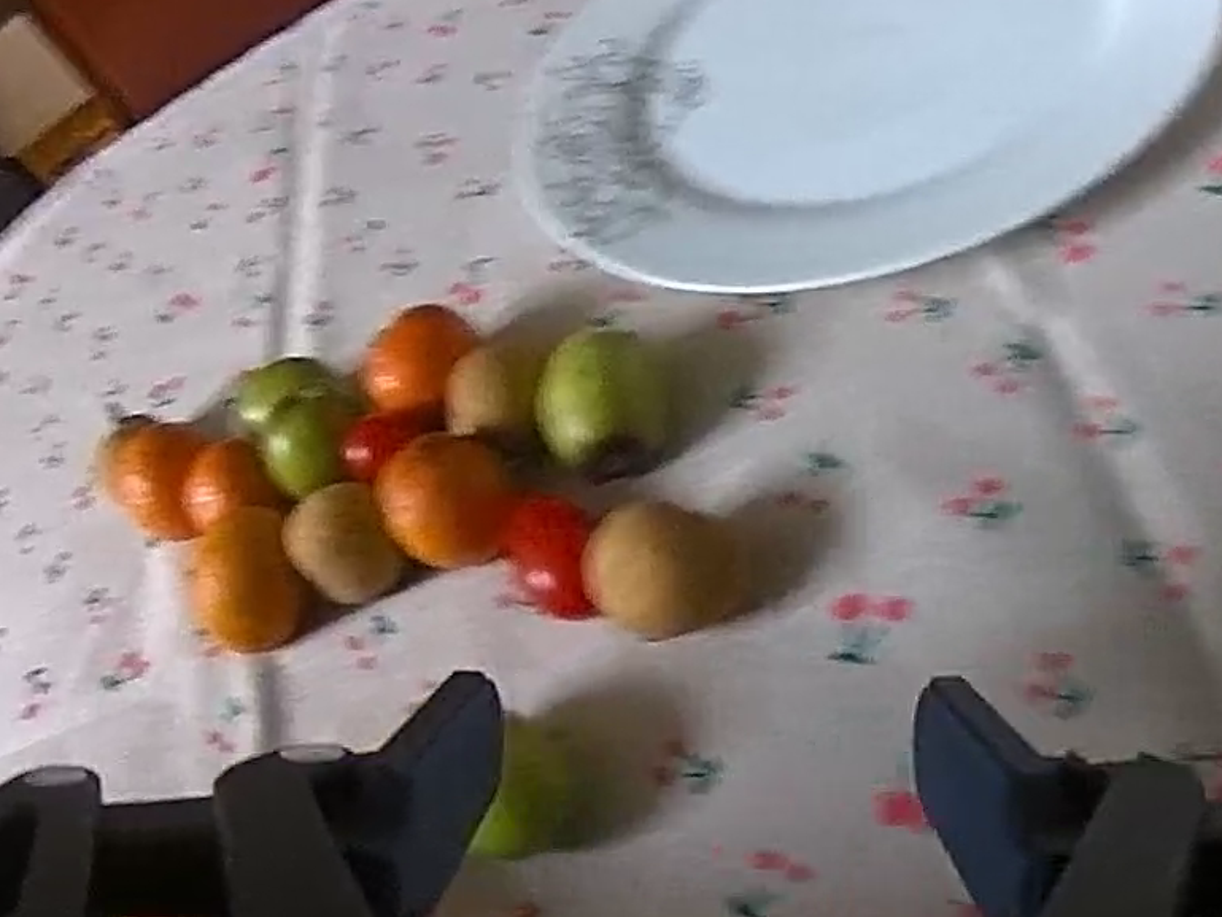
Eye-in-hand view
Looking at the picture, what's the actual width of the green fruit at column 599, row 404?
Around 29 millimetres
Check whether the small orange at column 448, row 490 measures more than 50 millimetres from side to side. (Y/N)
N
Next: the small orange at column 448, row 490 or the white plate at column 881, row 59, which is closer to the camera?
The small orange
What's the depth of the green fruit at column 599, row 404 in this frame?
Around 252 millimetres
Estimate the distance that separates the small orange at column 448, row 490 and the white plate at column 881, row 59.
Around 167 millimetres
